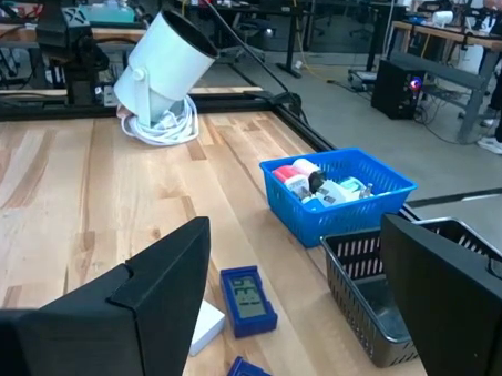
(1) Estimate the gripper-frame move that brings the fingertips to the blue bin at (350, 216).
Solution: 7.5 cm to the right, 11.8 cm down, 24.5 cm forward
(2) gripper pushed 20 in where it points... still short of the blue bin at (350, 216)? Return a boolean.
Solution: false
